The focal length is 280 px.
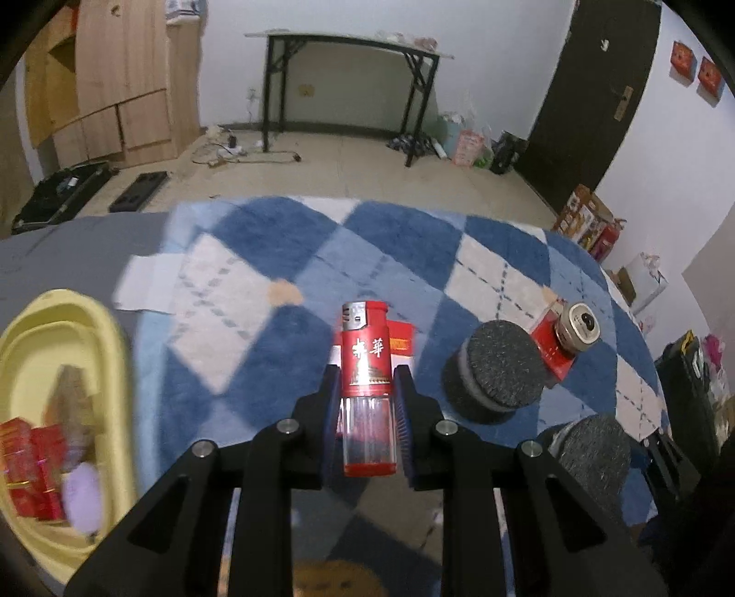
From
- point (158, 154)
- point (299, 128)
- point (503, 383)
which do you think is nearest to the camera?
point (503, 383)

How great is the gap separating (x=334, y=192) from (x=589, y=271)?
107.6 centimetres

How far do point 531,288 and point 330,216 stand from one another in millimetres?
238

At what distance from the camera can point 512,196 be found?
1.539 metres

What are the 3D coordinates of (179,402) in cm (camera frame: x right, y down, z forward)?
(-13.7, 7.5, 16.7)

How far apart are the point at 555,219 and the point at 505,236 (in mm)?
1670

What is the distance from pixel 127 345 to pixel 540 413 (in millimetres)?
365

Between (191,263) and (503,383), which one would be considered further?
(191,263)

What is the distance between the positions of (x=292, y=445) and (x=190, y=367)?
16.0 cm

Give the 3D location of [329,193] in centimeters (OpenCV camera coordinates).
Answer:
(-15.0, -47.5, 117.1)

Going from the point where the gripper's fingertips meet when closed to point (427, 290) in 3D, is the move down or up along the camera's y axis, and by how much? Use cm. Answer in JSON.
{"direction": "up", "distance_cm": 4.6}

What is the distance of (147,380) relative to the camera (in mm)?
167

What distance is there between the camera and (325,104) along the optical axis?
1474mm

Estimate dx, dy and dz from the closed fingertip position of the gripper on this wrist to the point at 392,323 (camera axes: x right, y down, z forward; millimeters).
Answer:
(21, -19, 69)

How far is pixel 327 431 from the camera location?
81 millimetres

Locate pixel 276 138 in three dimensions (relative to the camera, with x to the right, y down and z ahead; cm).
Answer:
(-53.6, -100.6, 146.9)

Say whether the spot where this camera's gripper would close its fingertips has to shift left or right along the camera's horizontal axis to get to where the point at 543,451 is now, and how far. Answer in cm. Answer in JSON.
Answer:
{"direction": "right", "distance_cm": 5.3}

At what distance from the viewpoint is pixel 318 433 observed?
7.7 centimetres

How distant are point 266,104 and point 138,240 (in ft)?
4.280

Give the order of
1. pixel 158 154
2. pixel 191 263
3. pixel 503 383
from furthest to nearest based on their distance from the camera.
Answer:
pixel 158 154, pixel 191 263, pixel 503 383

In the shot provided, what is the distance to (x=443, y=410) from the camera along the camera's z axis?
0.197 meters

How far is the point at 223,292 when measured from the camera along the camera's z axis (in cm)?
22.3

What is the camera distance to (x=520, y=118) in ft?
5.027

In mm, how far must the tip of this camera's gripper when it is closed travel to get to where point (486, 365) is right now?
89

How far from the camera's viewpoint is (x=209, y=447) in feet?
0.208

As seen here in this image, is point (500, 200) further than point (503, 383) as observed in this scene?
Yes

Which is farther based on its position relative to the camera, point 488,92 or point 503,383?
point 488,92
